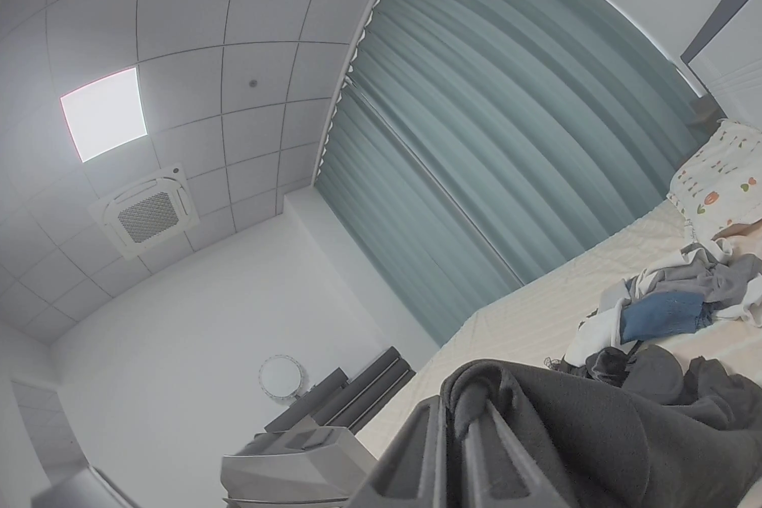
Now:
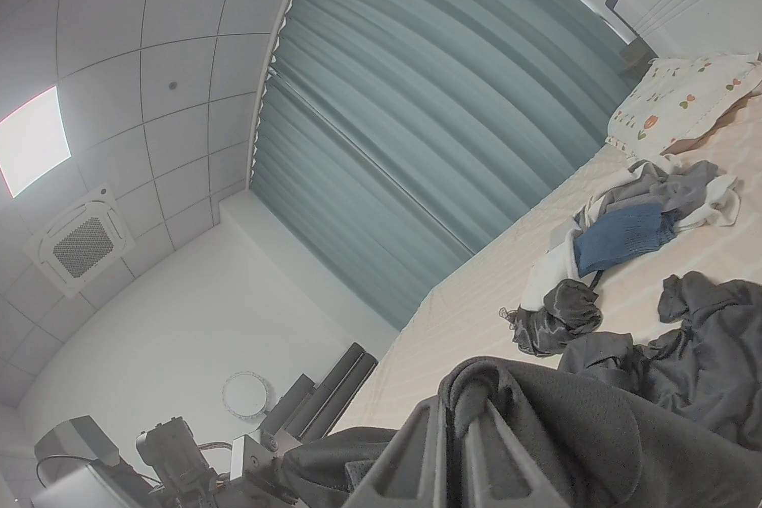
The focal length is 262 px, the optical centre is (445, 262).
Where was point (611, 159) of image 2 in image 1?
[669, 220]
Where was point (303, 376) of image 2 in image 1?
[338, 370]
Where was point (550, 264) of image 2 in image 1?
[596, 327]
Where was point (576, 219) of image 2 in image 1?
[627, 285]
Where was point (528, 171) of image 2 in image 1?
[587, 212]
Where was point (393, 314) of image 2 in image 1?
[436, 327]
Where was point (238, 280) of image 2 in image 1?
[292, 269]
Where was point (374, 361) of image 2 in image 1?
[409, 368]
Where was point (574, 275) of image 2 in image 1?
[616, 343]
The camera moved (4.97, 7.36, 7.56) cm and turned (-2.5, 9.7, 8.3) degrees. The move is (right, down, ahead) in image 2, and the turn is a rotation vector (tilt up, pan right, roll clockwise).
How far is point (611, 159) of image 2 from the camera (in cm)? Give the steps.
Same point in image 1: (669, 220)
Lens distortion: too large to triangulate
Estimated depth ≈ 82.9 cm
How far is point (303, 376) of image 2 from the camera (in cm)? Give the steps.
Same point in image 1: (338, 370)
Lens distortion: too large to triangulate
Estimated depth ≈ 233.1 cm
